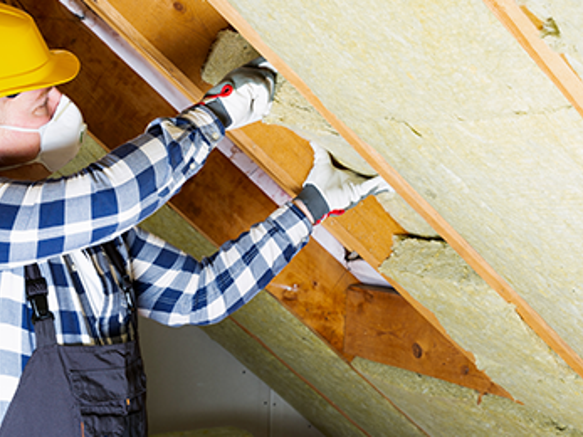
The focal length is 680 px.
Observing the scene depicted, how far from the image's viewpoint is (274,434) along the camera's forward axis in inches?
164

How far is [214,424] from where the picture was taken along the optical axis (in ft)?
13.1

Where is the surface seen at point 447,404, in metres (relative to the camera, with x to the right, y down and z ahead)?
(0.52, 0.62, 2.21)

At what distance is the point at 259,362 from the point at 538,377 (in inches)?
79.8

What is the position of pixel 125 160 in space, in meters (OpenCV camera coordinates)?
(-0.30, -0.11, 1.28)

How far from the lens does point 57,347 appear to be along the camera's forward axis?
1347mm

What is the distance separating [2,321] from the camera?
4.38 ft

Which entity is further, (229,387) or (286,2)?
(229,387)

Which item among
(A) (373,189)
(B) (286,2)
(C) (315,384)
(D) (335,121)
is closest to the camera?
(B) (286,2)

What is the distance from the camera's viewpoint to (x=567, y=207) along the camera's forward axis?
1052 millimetres

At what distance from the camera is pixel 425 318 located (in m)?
1.99

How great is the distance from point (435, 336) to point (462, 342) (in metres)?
0.24

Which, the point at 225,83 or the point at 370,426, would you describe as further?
the point at 370,426

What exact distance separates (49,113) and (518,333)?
117 cm

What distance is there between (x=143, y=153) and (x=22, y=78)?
335mm

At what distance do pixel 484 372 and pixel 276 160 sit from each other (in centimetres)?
86

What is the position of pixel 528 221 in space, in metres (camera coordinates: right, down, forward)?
(0.42, 0.00, 1.16)

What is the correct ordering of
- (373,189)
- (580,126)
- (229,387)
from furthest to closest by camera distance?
(229,387) > (373,189) > (580,126)

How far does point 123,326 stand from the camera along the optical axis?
5.00 ft

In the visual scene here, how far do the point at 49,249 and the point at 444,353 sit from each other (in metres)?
1.30

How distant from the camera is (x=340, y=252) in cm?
235

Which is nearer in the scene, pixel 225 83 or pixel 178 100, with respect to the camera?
pixel 225 83

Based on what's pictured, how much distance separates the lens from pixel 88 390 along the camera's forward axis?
1378 mm
